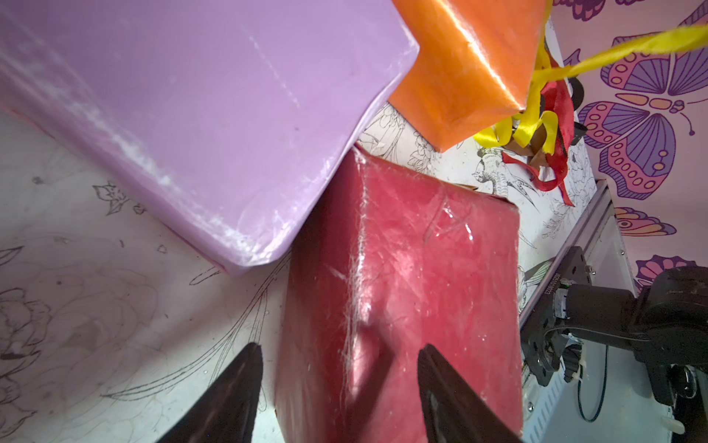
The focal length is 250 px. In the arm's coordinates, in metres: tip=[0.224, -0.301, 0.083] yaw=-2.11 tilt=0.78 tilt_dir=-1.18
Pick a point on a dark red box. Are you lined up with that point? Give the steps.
Dark red box: at (404, 263)
Spot straight below the gripper: (342, 357)
Offset right in the picture ≈ 0.029 m
Offset up in the picture ≈ 0.033 m
Picture right, in the arm's axes = (cos(yaw), sin(yaw)) = (cos(-2.11), sin(-2.11)) = (-0.513, -0.858)
Picture up, in the arm's axes = (-sin(yaw), cos(yaw)) = (0.858, -0.513)
Move = offset right * picture right + offset up * picture up = 0.029 * (-0.513, -0.858) + 0.033 * (0.858, -0.513) = (0.013, -0.042) m
New position = tip + move = (0.224, -0.301) + (0.013, -0.042) = (0.237, -0.343) m
Length of the move = sqrt(0.013^2 + (-0.042)^2) = 0.044 m
Lined up (within 0.02 m)? 0.044 >= 0.02, so no
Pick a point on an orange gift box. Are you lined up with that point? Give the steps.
Orange gift box: at (463, 88)
Spot straight below the gripper: (342, 357)
Offset right in the picture ≈ 0.104 m
Offset up in the picture ≈ 0.143 m
Picture right, in the arm's axes = (cos(yaw), sin(yaw)) = (cos(-2.11), sin(-2.11)) = (-0.513, -0.858)
Picture up, in the arm's axes = (-sin(yaw), cos(yaw)) = (0.858, -0.513)
Move = offset right * picture right + offset up * picture up = 0.104 * (-0.513, -0.858) + 0.143 * (0.858, -0.513) = (0.069, -0.163) m
New position = tip + move = (0.224, -0.301) + (0.069, -0.163) = (0.293, -0.464) m
Length of the move = sqrt(0.069^2 + (-0.163)^2) = 0.177 m
Lined up (within 0.02 m)? 0.177 >= 0.02, so no
